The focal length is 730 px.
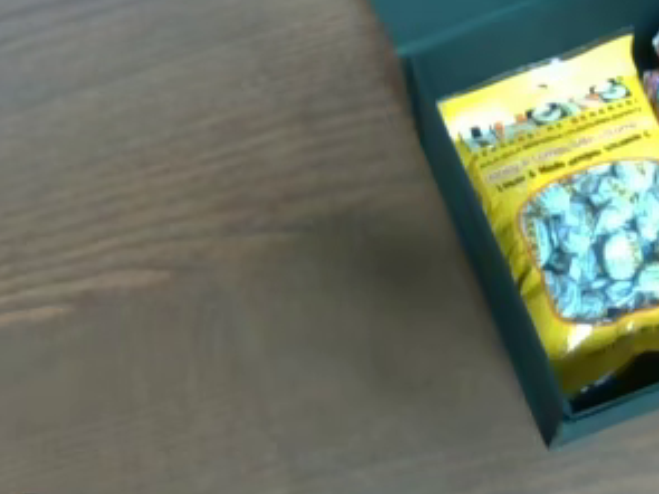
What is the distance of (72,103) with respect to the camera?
47.2 cm

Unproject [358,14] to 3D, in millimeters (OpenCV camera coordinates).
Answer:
(19, -140, 448)

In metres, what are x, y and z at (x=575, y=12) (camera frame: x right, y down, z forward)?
(0.117, -0.111, 0.340)

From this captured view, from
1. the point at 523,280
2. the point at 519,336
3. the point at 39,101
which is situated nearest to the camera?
the point at 519,336

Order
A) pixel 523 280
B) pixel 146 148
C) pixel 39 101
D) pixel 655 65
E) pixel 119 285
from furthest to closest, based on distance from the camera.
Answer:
pixel 39 101 > pixel 146 148 > pixel 119 285 > pixel 655 65 > pixel 523 280

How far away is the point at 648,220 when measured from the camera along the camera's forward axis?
32.7 cm

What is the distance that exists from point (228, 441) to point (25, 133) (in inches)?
9.47

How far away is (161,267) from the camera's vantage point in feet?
1.361

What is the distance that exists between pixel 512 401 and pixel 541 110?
5.80 inches

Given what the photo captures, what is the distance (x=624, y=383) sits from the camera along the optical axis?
313 millimetres

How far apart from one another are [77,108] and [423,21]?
0.238m

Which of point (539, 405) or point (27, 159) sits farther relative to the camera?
point (27, 159)

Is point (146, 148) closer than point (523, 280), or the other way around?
point (523, 280)

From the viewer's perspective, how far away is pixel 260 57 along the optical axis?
45.2cm

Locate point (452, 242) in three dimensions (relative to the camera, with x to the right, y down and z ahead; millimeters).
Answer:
(66, -2, 380)

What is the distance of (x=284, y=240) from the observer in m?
0.403

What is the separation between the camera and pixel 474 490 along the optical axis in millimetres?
333

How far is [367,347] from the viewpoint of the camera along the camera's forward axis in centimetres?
37.0

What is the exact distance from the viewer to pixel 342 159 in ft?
1.355

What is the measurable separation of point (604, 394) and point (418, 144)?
0.170 m

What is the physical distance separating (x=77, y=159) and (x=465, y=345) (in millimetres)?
261

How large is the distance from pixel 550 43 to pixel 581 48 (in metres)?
0.021

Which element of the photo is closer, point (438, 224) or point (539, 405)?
point (539, 405)
